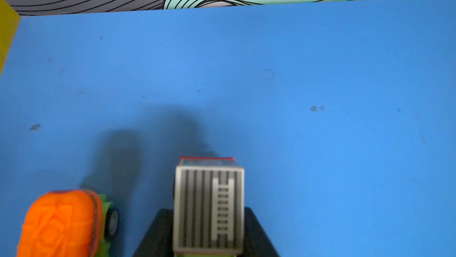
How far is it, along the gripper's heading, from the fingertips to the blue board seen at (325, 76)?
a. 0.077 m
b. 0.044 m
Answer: a. 0.077 m
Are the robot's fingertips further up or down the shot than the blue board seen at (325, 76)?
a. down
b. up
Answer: a. down
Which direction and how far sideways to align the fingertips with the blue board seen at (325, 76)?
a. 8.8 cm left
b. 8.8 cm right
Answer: b. 8.8 cm right
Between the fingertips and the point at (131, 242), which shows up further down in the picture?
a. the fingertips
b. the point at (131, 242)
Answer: b. the point at (131, 242)
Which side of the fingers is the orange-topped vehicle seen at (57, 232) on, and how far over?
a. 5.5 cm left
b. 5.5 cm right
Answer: a. 5.5 cm left
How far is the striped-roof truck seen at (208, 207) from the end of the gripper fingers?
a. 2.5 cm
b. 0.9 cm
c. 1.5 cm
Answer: a. 2.5 cm
